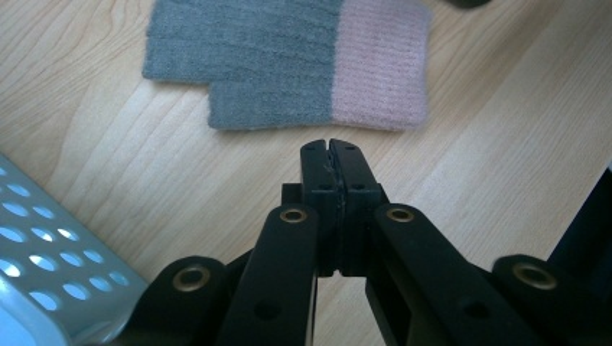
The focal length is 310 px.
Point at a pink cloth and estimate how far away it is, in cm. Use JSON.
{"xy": [378, 91], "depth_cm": 17.2}
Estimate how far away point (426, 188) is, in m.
0.179
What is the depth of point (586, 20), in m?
0.207
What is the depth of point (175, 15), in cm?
18.0
